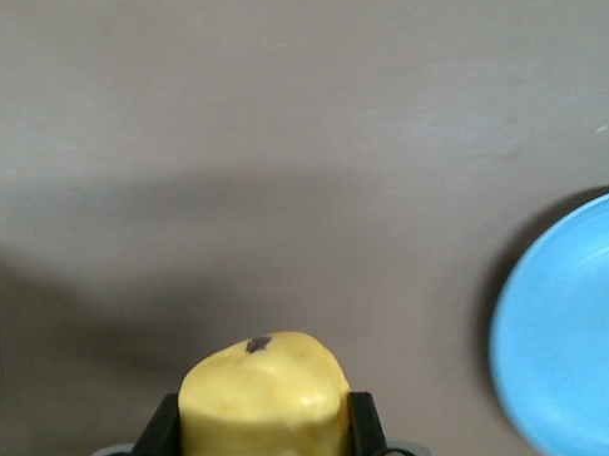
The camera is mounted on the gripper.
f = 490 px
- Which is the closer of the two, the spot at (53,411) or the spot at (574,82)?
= spot at (574,82)
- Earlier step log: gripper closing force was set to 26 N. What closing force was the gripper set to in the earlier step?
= The gripper closing force was set to 26 N.
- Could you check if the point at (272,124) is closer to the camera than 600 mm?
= yes
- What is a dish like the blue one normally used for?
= It is normally used for holding or serving food.
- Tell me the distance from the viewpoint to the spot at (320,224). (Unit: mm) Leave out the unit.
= 325
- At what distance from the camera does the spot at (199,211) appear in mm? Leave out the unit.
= 331
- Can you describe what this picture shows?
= A yellow, rounded object with a dark spot on its tip is between the black fingers of a gripper, above a plain grey-brown surface with a blue round dish at the right edge.
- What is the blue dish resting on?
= The blue dish is resting on a plain grey-brown surface.
